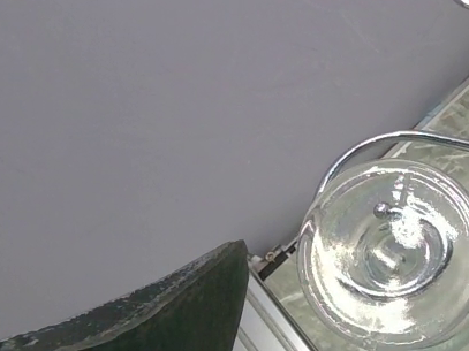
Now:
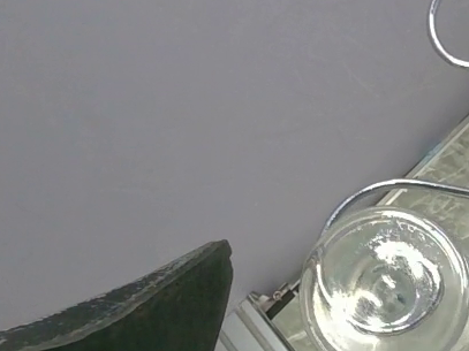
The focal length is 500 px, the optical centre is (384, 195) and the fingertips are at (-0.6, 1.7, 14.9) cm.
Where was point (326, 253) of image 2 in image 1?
[327, 211]
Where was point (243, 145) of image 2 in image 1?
[236, 98]
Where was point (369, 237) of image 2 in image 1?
[374, 193]
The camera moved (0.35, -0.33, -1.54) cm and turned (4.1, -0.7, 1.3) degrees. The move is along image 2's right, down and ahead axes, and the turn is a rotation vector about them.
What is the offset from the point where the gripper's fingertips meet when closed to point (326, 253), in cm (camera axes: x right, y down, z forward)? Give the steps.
Same point in image 1: (327, 211)
Lens distortion: small
Corrected for the turn = (327, 211) rotated by (-4.1, 0.7, -1.3) degrees = (334, 248)
Disparity in x = 334 - 326 = 8 px, too small to triangulate
Depth ≈ 16.6 cm
Right of the camera = (x - centre x) × depth / focal length = (326 - 384) × 16.6 / 500 = -1.9 cm
Down from the camera = (y - centre y) × depth / focal length = (253 - 195) × 16.6 / 500 = 1.9 cm
From the fingertips = (right, down, depth) - fingertips = (-1.9, 1.9, 16.6) - (-0.6, 1.7, 14.9) = (-1.3, 0.2, 1.7) cm
Between the fingers? maybe
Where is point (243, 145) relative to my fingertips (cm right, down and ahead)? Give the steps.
Same point in image 1: (236, 98)
Lens distortion: small
Corrected for the turn = (236, 98) rotated by (-4.1, 0.7, -1.3) degrees = (242, 138)
Disparity in y = 138 - 145 = -7 px, too small to triangulate
Depth ≈ 37.6 cm
Right of the camera = (x - centre x) × depth / focal length = (243 - 384) × 37.6 / 500 = -10.6 cm
Down from the camera = (y - centre y) × depth / focal length = (145 - 195) × 37.6 / 500 = -3.8 cm
From the fingertips = (right, down, depth) - fingertips = (-10.6, -3.8, 37.6) - (-0.6, 1.7, 14.9) = (-10.0, -5.5, 22.7) cm
Between the fingers? no
